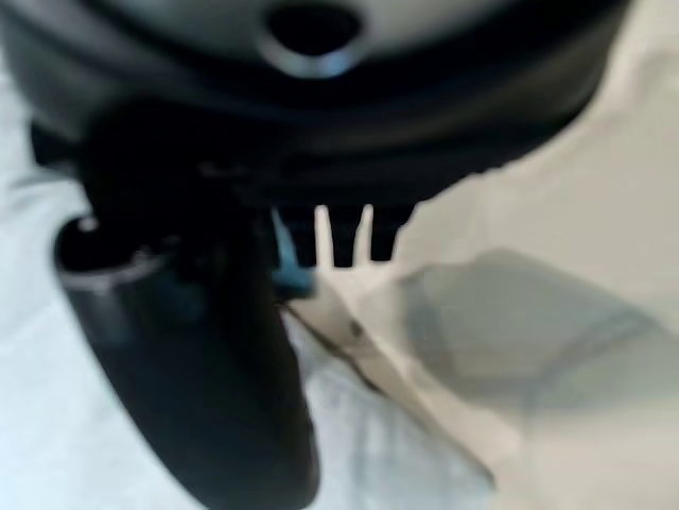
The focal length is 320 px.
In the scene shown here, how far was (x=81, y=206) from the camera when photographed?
0.715 feet

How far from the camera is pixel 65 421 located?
0.174 m

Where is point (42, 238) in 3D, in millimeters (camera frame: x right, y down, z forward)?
(-178, -16, 192)

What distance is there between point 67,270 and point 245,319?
3.9 centimetres

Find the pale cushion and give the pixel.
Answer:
[127,425]

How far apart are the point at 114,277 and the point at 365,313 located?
180 millimetres

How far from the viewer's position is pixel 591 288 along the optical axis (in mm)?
138

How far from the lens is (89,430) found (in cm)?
17.2

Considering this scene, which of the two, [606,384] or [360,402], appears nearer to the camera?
[606,384]

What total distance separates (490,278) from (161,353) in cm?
15.5

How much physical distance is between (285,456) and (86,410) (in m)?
0.139

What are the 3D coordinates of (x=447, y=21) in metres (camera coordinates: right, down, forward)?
(0.014, -0.031, 0.041)

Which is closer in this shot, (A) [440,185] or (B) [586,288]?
(A) [440,185]

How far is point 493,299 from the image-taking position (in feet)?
0.548

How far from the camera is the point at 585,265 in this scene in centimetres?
14.1

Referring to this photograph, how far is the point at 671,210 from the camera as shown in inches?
4.83

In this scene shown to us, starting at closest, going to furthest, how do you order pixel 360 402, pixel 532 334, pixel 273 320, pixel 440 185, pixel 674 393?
pixel 440 185
pixel 273 320
pixel 674 393
pixel 532 334
pixel 360 402

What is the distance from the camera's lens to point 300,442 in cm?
10.8
